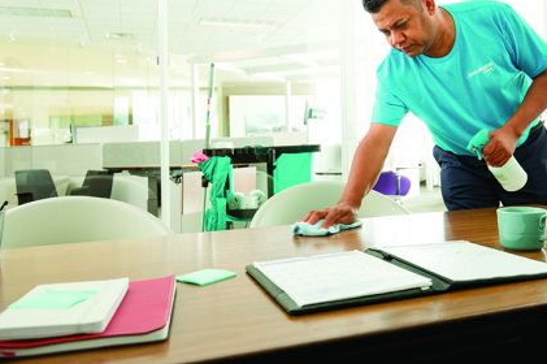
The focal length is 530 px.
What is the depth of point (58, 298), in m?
0.749
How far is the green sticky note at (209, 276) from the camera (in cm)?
93.2
